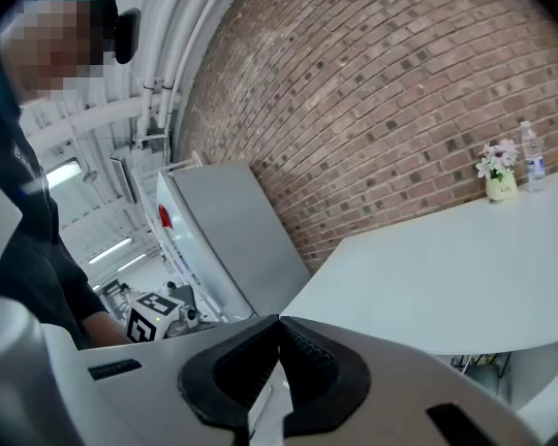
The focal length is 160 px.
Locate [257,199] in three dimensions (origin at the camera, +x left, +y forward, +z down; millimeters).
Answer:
(135, 996, -149)

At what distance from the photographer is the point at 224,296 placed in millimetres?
805

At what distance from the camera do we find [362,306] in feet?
1.137

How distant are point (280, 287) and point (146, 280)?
4.236 meters

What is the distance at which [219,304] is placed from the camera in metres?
0.973

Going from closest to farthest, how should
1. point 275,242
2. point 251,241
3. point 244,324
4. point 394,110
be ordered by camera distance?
point 244,324 < point 394,110 < point 251,241 < point 275,242

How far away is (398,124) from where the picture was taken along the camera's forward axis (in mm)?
488

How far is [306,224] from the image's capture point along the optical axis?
3.305 feet

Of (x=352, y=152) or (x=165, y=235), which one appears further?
(x=165, y=235)

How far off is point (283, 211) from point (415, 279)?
2.844ft

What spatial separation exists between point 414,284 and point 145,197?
5.240 ft

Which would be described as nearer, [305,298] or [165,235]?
[305,298]

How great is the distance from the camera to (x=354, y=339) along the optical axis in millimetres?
65

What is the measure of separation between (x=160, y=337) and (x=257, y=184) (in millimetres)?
989

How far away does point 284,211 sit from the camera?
3.547 feet

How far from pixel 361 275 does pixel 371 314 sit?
0.180m

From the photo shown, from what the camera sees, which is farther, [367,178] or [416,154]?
[367,178]

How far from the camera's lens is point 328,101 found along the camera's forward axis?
0.623 m

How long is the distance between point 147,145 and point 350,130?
225.4cm

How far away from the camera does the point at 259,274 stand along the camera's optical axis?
0.829 meters

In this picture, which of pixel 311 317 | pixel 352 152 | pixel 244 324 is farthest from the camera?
pixel 352 152

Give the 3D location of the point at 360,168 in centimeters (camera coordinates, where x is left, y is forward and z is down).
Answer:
(-37.3, 66.8, -25.6)

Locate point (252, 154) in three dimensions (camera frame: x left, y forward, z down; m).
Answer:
(0.183, 1.056, -0.483)
